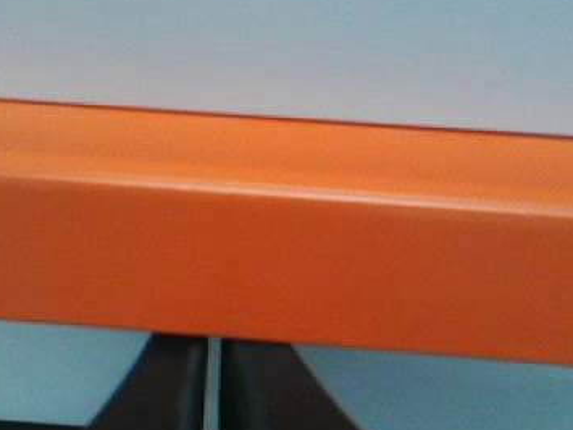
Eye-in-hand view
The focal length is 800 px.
Let me know the depth of point [376, 387]. -> About 16.4 centimetres.
Need depth of point [302, 320] from the camera. -> About 10.3 centimetres.
Who's farther from the camera here, point [246, 28] or point [191, 403]? -> Point [246, 28].
